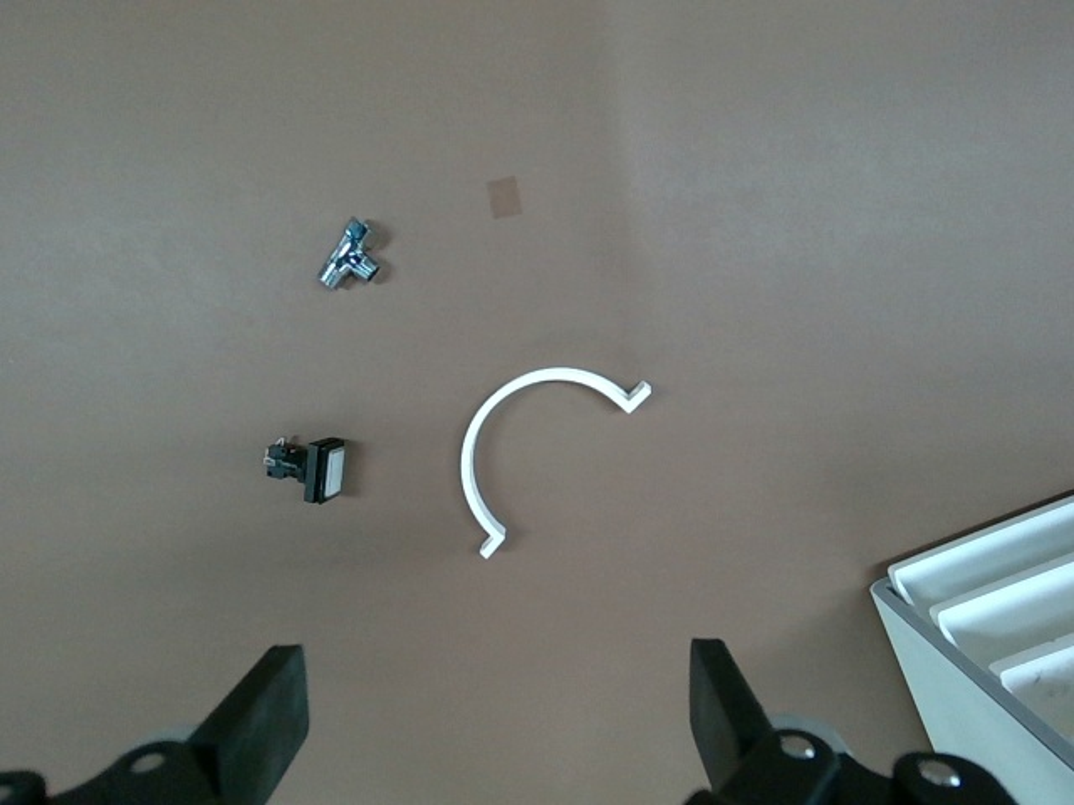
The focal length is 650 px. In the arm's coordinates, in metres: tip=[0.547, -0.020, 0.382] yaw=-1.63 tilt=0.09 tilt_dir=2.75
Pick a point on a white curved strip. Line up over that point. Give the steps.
White curved strip: pixel (546, 376)
Spot straight below the gripper: (543, 405)
Error right in the picture ≈ 0.004 m
Error up in the picture ≈ 0.025 m
Picture right, in the arm's axes = (cos(yaw), sin(yaw)) = (cos(-1.63), sin(-1.63)) = (-0.059, -0.998)
Picture up, in the arm's axes = (-sin(yaw), cos(yaw)) = (0.998, -0.059)
Move = error right * picture right + error up * picture up = 0.004 * (-0.059, -0.998) + 0.025 * (0.998, -0.059) = (0.025, -0.005) m
New position = tip + move = (0.547, -0.020) + (0.025, -0.005) = (0.572, -0.025) m
Length of the move = sqrt(0.025^2 + (-0.005)^2) = 0.025 m
Lined up before moving (within 0.02 m)? 0.025 >= 0.02, so no
